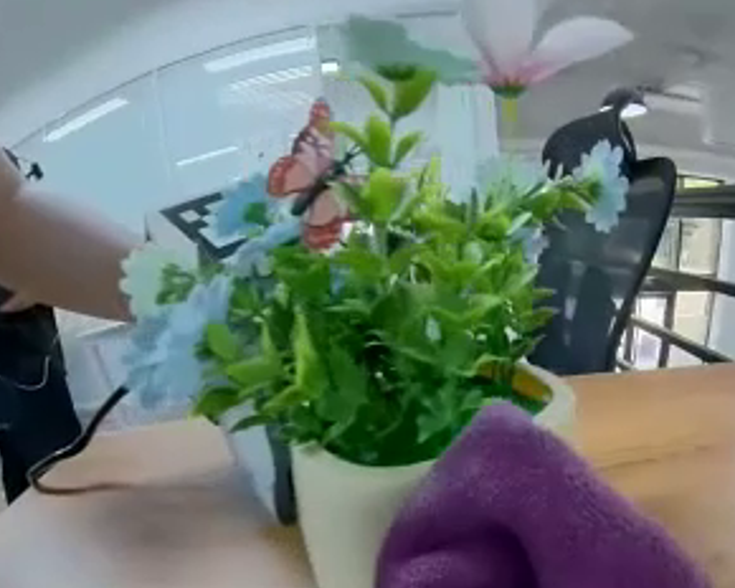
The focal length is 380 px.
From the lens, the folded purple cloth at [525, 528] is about 8 centimeters away.
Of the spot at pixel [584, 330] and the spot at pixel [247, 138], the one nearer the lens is the spot at pixel [584, 330].
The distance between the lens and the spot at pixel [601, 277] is 75 centimeters.
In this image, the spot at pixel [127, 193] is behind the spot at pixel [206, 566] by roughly 260 centimeters.
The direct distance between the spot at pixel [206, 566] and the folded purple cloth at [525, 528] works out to 17 centimeters.
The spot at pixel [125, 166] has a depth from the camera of 273 centimeters.
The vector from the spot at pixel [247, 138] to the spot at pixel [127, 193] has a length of 99 centimeters.
